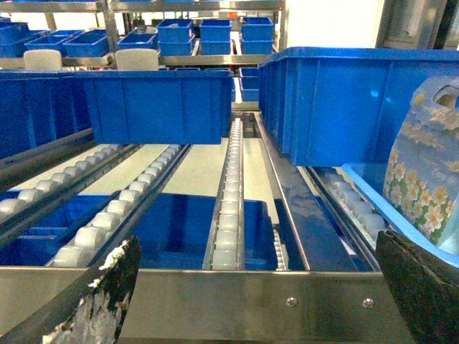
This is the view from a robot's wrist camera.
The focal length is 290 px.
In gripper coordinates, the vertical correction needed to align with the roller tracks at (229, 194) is 0.166 m down.
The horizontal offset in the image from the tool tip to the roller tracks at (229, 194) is 0.014 m left.
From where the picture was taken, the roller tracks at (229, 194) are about 0.422 m away.
